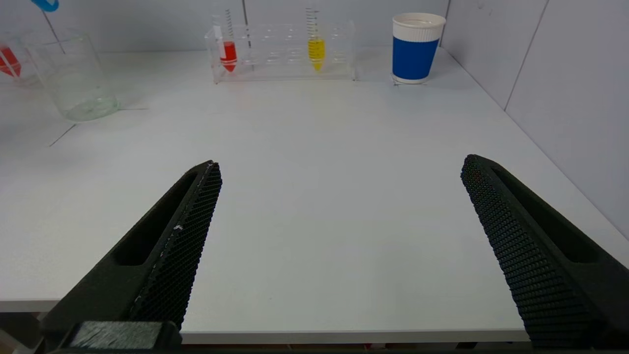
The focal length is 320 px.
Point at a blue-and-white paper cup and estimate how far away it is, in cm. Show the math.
Location: (418, 27)
Endpoints: (393, 48), (436, 48)
Size in pixels = 436 - 393 = 43 px
True size ≈ 6.3 cm
Depth = focal length × true size / size in pixels = 320 × 6.3 / 43 = 46.9 cm
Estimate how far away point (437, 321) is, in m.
0.215
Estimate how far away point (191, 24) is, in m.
0.641
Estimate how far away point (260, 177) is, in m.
0.339
